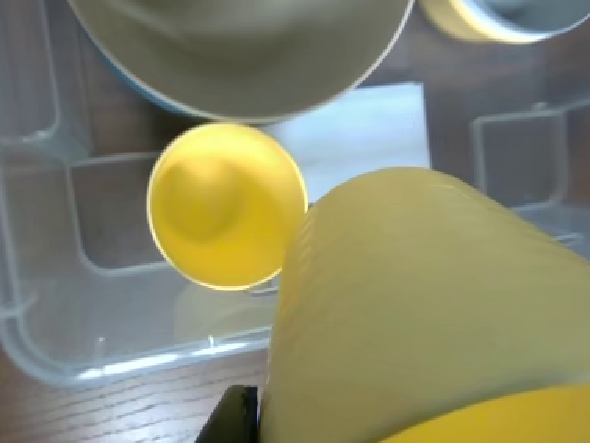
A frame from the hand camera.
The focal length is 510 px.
Q1. Tell me which of the spot at (x=83, y=177) and the spot at (x=363, y=151) sits nearer to the lens.
A1. spot at (x=83, y=177)

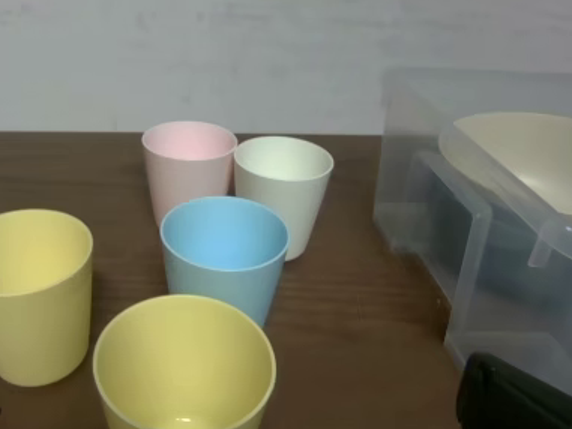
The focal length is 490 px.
Q2. Tell me which of the spot at (x=292, y=423) and the spot at (x=216, y=357) sits nearer to the lens.
A2. spot at (x=216, y=357)

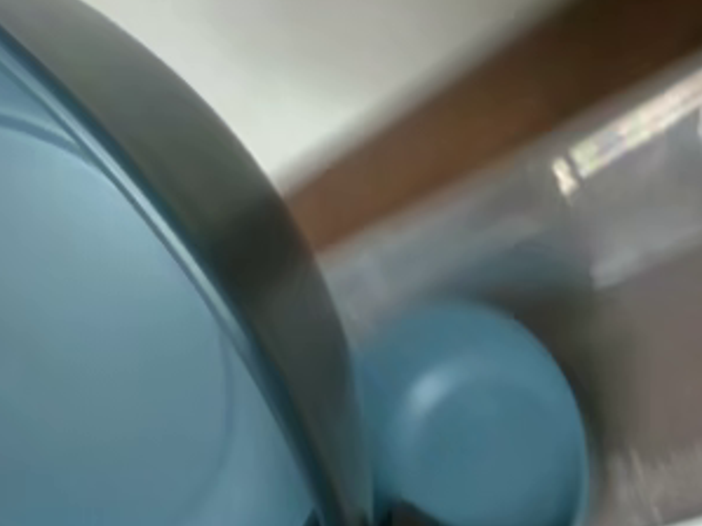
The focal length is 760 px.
Q3. Tell me which of the spot at (x=459, y=322) and the spot at (x=160, y=423) sits nearer to the lens.
A3. spot at (x=160, y=423)

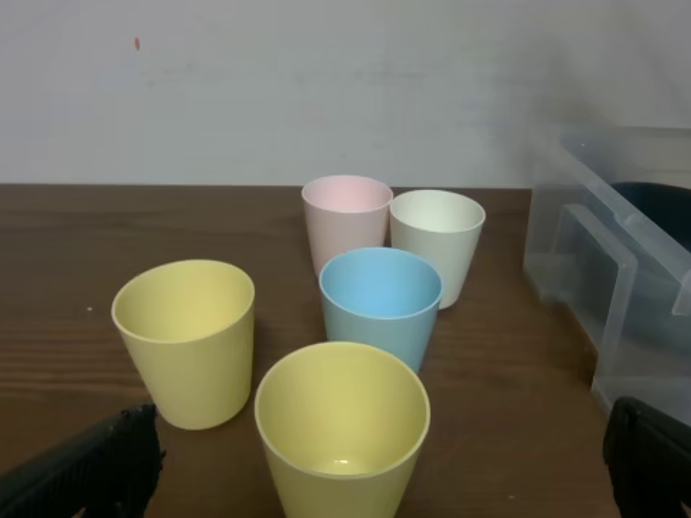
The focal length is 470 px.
Q4. Tell me which of the spot at (x=622, y=229) and the spot at (x=667, y=161) sits nearer to the lens.
A4. spot at (x=622, y=229)

